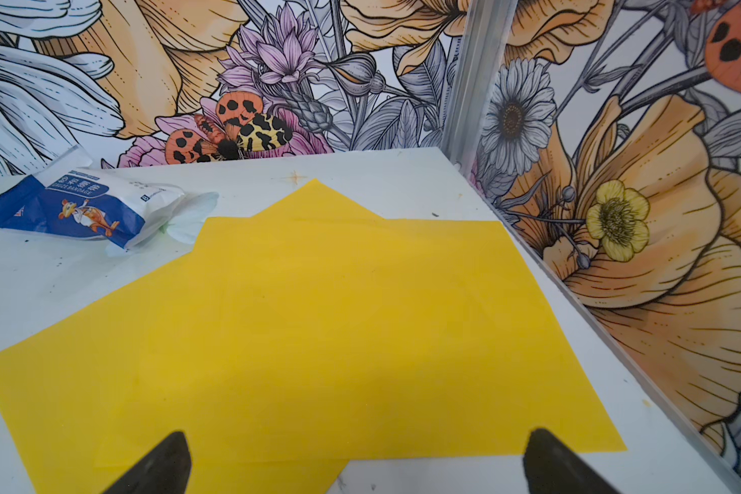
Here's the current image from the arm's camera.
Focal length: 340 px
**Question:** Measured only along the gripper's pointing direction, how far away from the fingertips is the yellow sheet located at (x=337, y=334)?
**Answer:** 130 mm.

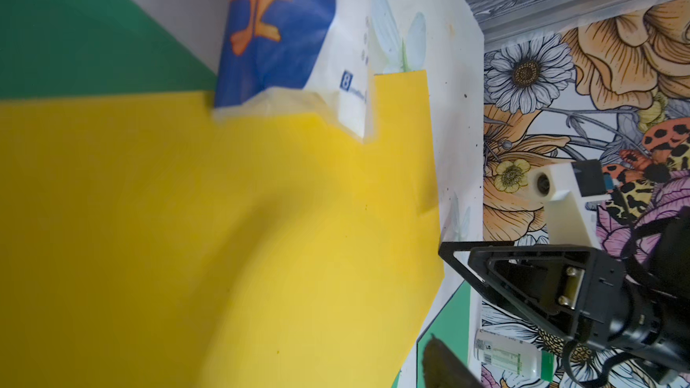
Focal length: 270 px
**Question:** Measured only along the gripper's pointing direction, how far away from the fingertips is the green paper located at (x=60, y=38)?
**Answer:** 10 mm.

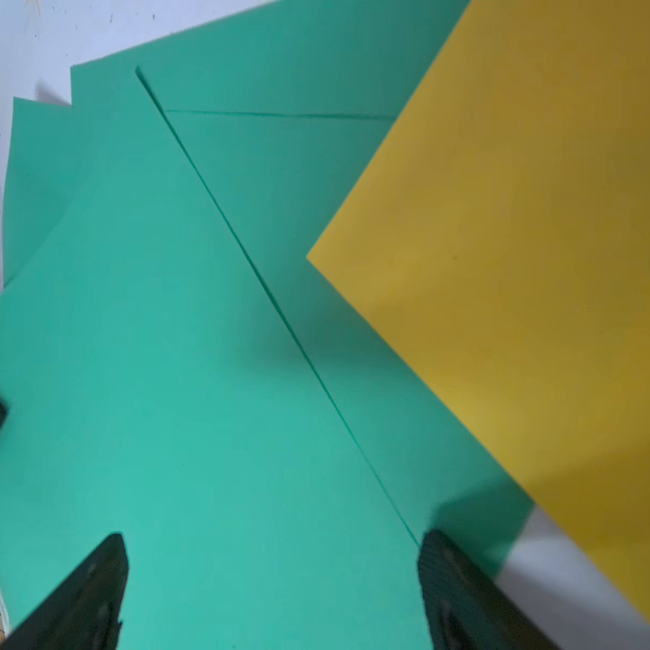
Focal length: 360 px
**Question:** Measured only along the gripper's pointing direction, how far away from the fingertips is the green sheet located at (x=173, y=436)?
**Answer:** 60 mm.

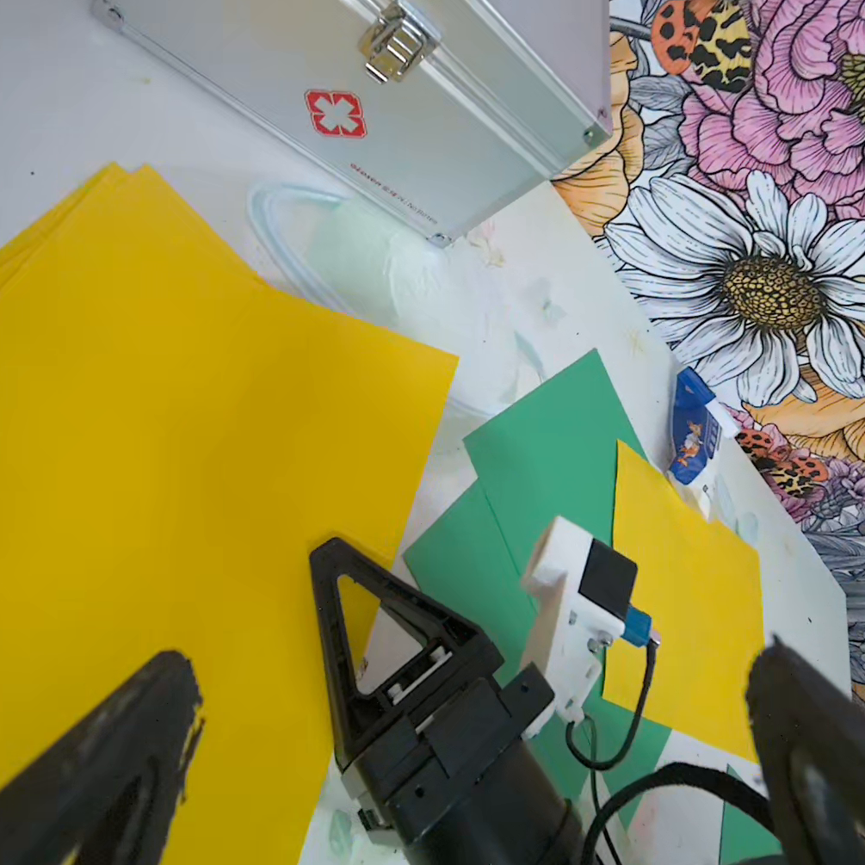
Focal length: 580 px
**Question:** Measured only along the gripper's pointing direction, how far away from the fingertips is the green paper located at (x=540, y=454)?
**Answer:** 322 mm.

